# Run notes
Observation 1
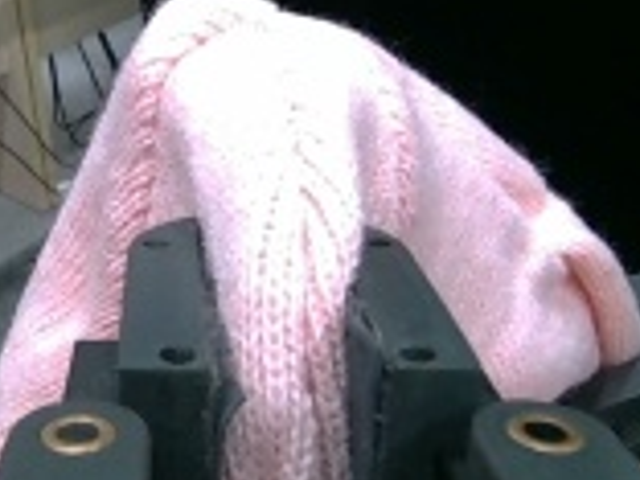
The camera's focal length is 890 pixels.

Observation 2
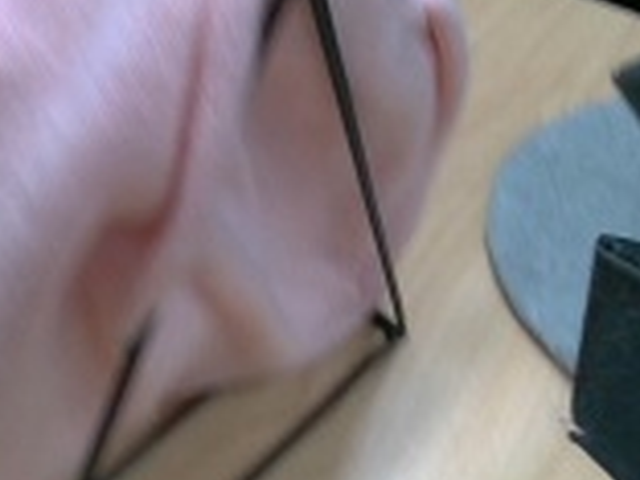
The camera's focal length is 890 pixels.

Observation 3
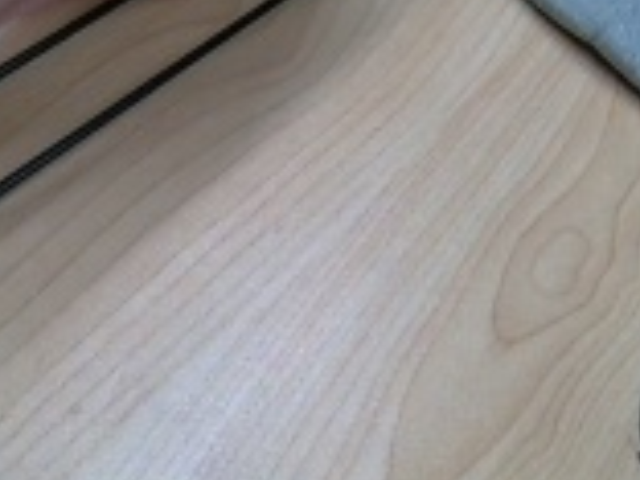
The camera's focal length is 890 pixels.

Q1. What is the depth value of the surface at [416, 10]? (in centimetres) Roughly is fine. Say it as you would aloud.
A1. Twenty-nine centimetres

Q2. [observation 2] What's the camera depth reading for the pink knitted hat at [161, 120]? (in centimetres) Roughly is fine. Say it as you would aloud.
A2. Sixteen centimetres

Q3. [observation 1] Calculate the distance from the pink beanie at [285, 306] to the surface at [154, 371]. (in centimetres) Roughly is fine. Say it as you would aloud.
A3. Two centimetres

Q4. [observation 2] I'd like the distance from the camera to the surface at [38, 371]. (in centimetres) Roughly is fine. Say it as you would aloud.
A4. Eighteen centimetres

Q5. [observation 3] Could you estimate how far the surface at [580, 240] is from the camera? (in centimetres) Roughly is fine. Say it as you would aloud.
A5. Twenty-five centimetres

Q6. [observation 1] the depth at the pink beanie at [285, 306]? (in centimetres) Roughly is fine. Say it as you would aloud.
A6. Nine centimetres

